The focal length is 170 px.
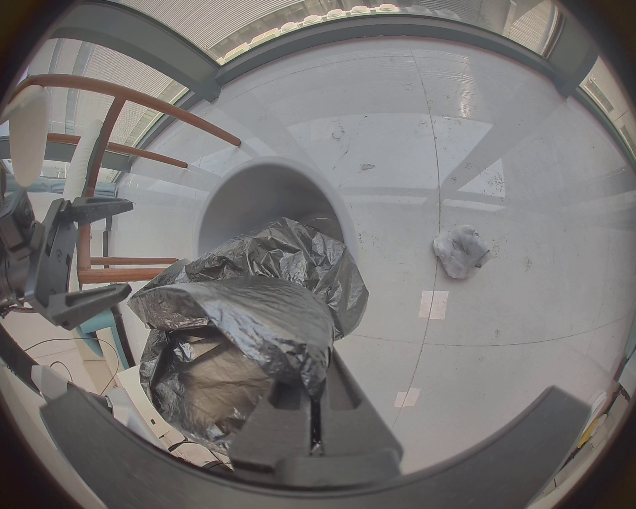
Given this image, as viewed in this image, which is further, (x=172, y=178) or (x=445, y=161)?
(x=172, y=178)

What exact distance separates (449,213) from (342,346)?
392 millimetres

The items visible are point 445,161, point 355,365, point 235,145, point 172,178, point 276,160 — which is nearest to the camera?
point 276,160

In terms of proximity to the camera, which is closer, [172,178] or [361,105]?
[361,105]

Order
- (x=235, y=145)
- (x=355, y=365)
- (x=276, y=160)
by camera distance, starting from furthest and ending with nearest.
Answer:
(x=235, y=145)
(x=355, y=365)
(x=276, y=160)

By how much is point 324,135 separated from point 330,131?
2.1cm

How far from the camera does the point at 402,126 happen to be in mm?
312

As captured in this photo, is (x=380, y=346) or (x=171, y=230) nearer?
(x=380, y=346)

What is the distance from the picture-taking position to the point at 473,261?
0.233 metres

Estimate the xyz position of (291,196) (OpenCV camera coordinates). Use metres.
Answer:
(-0.040, -0.089, 0.253)

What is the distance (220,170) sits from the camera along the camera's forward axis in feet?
1.657

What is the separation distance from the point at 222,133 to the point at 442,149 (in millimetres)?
580

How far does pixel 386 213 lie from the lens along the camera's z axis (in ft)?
1.130

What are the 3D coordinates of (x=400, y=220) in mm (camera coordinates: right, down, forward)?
(177, -70, 334)

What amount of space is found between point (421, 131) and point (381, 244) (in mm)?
282

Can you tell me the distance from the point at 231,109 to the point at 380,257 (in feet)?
2.434

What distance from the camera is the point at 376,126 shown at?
0.333 m

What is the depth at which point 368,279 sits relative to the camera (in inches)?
14.41

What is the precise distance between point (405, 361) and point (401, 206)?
36.1cm

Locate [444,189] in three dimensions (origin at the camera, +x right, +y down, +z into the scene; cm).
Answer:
(26.9, -13.8, 29.6)

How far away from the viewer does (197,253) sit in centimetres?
21.4

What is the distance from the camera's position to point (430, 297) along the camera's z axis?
320 millimetres

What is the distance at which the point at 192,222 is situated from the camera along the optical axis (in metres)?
0.569
